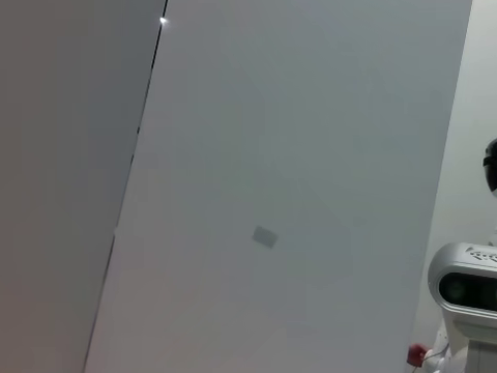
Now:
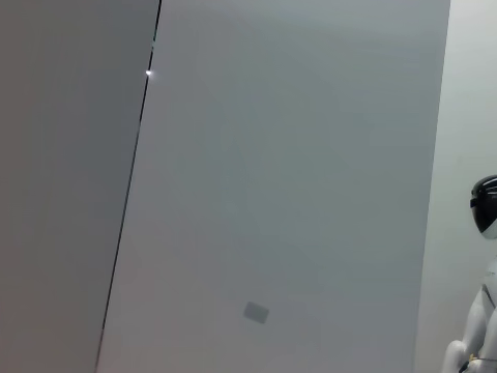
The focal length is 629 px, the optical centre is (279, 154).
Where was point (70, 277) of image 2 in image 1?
[83, 187]
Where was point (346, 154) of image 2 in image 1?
[364, 85]
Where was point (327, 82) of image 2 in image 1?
[350, 10]
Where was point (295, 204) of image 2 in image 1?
[309, 133]
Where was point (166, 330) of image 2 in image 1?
[174, 248]
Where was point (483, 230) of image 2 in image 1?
[493, 189]
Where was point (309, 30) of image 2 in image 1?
out of view
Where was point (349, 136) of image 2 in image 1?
[368, 67]
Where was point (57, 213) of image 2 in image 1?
[72, 120]
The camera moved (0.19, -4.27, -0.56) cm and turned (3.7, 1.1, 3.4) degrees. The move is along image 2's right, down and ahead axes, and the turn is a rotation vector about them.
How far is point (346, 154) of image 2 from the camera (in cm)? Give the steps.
In image 1: (364, 85)
Lens distortion: small
With the camera's turn undone = (364, 85) rotated by (-3.7, -1.1, -3.4) degrees = (348, 121)
Parallax in y = 121 − 154 = -33 px
Pixels from centre = 121 − 154 = -33 px
Depth = (focal length × move down − pixels from centre × move ahead) / parallax = (629 × (-4.27) − (-33) × (-0.56)) / (-33) = (-2685.83 − 18.48) / (-33) = -2704.31 / (-33) = 81.9 cm
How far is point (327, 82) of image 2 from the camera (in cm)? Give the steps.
In image 1: (350, 10)
Lens distortion: small
With the camera's turn undone = (350, 10) rotated by (-3.7, -1.1, -3.4) degrees = (330, 49)
Parallax in y = 49 − 82 = -33 px
Pixels from centre = 49 − 154 = -105 px
Depth = (focal length × move down − pixels from centre × move ahead) / parallax = (629 × (-4.27) − (-105) × (-0.56)) / (-33) = (-2685.83 − 58.8) / (-33) = -2744.63 / (-33) = 83.2 cm
